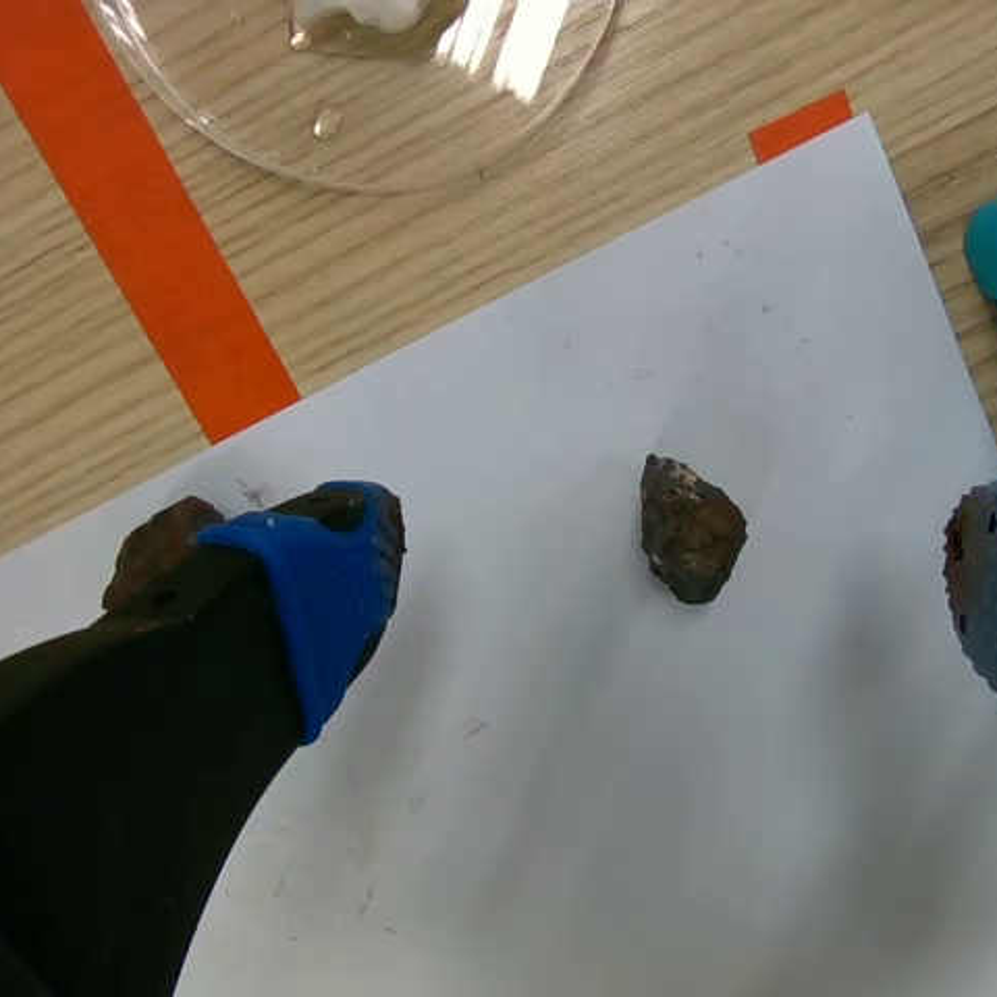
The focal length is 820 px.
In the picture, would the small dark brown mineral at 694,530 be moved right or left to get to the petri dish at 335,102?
Left

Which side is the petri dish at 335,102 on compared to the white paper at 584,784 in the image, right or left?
Left

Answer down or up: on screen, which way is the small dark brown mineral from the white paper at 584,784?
Up

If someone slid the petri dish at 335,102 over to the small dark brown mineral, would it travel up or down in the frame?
Down

